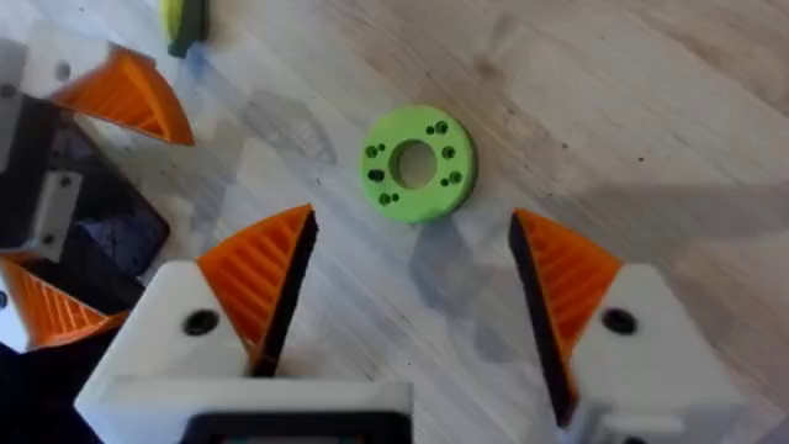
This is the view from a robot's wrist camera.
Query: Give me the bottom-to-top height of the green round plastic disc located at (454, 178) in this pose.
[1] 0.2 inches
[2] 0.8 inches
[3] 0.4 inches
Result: 2
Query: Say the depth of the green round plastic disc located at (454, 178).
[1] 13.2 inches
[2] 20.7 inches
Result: 1
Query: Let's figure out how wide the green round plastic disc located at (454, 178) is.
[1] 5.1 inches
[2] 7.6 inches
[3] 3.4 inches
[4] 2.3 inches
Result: 3
